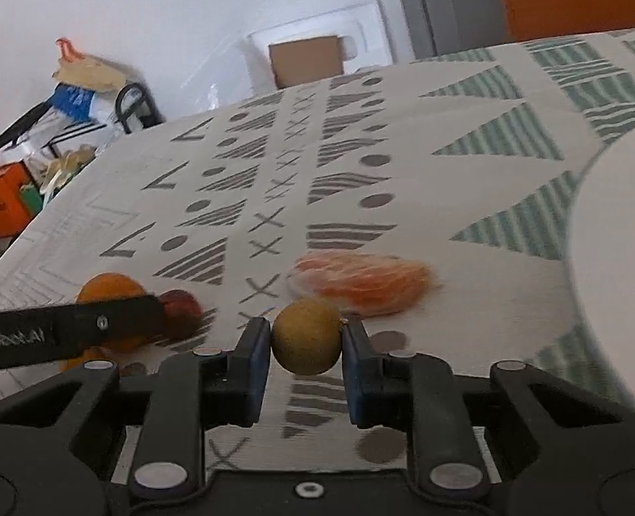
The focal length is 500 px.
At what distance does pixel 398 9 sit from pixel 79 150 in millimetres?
1259

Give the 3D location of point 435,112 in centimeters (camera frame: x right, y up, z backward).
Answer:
(8.2, 10.0, -33.5)

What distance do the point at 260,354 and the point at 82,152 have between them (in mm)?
1878

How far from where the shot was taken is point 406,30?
1498 millimetres

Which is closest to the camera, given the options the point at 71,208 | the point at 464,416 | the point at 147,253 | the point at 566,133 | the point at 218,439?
the point at 464,416

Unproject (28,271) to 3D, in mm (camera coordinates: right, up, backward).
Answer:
(-226, -15, -350)

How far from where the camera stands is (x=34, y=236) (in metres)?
0.401

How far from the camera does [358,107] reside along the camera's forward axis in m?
0.382

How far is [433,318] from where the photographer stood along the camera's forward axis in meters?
0.207

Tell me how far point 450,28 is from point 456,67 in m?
1.249

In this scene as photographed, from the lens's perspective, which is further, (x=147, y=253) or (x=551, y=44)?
(x=551, y=44)

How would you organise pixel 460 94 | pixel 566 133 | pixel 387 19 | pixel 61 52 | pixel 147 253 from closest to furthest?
pixel 566 133
pixel 147 253
pixel 460 94
pixel 387 19
pixel 61 52

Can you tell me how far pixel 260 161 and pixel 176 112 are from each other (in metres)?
1.623

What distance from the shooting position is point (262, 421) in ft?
0.640

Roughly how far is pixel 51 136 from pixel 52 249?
1664 mm

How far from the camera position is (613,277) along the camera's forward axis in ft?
0.511

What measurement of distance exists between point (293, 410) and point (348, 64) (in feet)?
5.114

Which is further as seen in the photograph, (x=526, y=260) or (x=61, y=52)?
(x=61, y=52)

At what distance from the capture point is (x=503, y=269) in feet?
0.695

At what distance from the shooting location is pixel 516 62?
14.36 inches

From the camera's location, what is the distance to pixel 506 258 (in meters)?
0.216

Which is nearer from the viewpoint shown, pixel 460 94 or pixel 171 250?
pixel 171 250

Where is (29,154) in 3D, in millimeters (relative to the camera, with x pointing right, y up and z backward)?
(-1209, 413, -1839)
